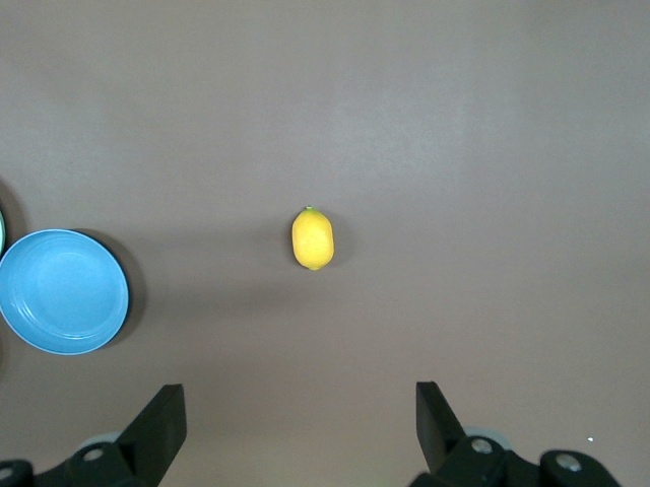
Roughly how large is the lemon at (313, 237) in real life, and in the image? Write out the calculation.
Physical size ≈ 8.9 cm
Opposite edges: (313, 208), (313, 270)
Size in pixels = 270 - 208 = 62 px
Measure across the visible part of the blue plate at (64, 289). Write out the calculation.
Physical size ≈ 19.4 cm
Opposite edges: (64, 230), (64, 354)
Size in pixels = 354 - 230 = 124 px
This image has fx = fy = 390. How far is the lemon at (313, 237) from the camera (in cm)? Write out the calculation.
Distance from the camera = focal length · physical size / size in pixels = 390 · 8.9 / 62 = 56.0 cm
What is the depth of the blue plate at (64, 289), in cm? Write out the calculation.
Distance from the camera = focal length · physical size / size in pixels = 390 · 19.4 / 124 = 61.0 cm
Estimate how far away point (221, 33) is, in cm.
55.8
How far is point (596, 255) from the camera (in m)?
0.613
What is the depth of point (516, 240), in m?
0.609
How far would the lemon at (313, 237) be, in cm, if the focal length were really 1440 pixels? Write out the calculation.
Distance from the camera = focal length · physical size / size in pixels = 1440 · 8.9 / 62 = 206.7 cm
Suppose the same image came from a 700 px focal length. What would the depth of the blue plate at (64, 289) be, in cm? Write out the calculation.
Distance from the camera = focal length · physical size / size in pixels = 700 · 19.4 / 124 = 109.5 cm
